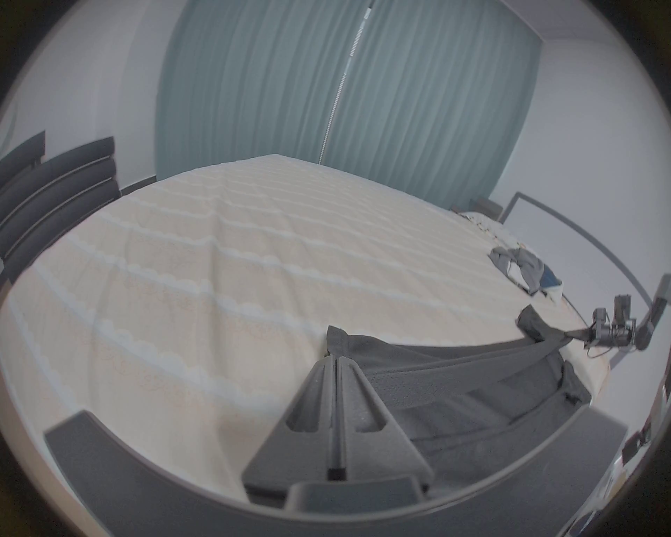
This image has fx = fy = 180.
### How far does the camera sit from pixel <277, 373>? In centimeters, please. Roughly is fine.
approx. 13 cm

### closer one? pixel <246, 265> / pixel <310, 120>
pixel <246, 265>

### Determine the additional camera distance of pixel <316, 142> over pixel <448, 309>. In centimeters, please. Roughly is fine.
approx. 105 cm

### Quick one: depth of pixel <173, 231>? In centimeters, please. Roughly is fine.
approx. 22 cm

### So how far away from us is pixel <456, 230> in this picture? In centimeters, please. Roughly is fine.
approx. 74 cm

